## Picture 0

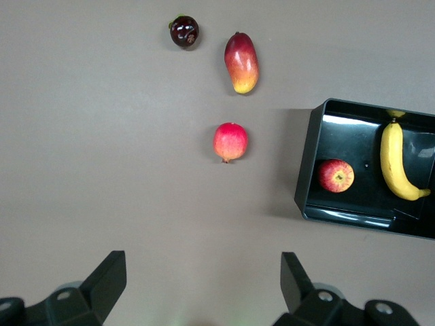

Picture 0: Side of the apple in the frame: right.
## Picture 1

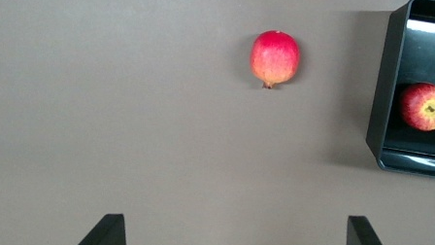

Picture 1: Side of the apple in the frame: right.
